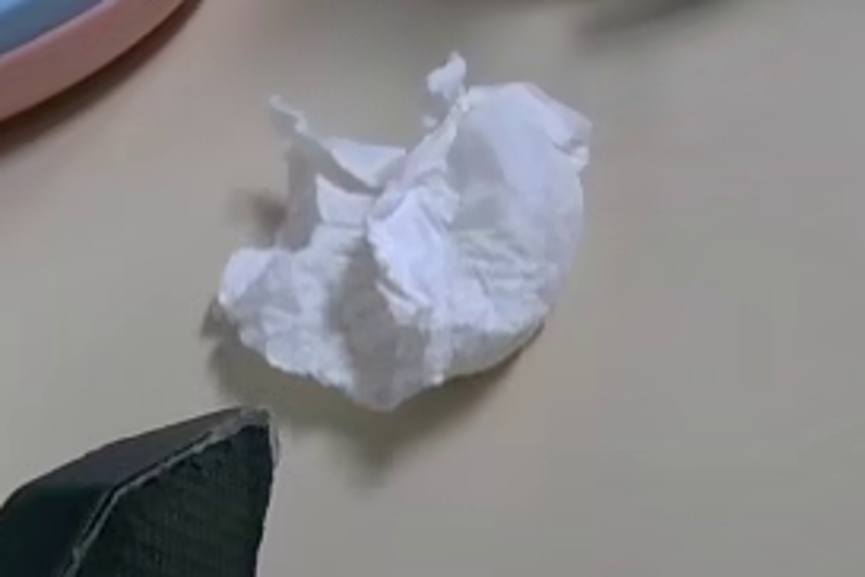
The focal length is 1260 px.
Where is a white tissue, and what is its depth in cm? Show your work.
Position in the image: (416, 264)
Edge pixels: (358, 400), (459, 59)
Size in pixels = sqrt((459 - 358)**2 + (400 - 59)**2) = 356 px
True size ~ 6.2 cm
Depth = focal length * true size / size in pixels = 1260 * 6.2 / 356 = 21.9 cm
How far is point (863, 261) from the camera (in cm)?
22.6
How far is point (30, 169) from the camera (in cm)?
27.4
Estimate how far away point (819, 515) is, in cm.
19.1
